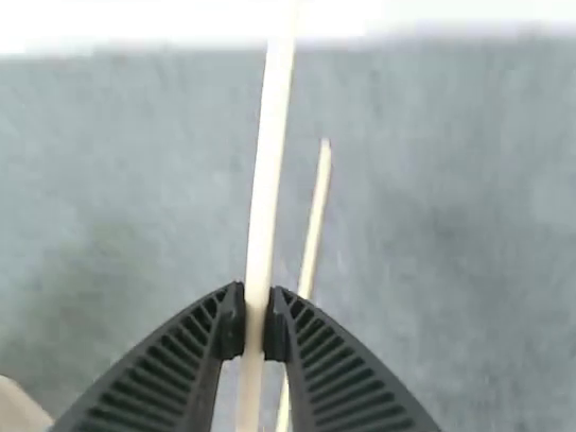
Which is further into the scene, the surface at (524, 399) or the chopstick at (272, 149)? The surface at (524, 399).
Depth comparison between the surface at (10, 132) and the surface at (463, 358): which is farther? The surface at (10, 132).
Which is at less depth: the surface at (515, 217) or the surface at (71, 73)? The surface at (515, 217).
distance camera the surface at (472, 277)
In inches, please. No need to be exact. 12 inches.
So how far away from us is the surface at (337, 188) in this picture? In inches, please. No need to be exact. 13 inches.
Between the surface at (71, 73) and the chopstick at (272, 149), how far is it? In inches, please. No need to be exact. 12 inches.
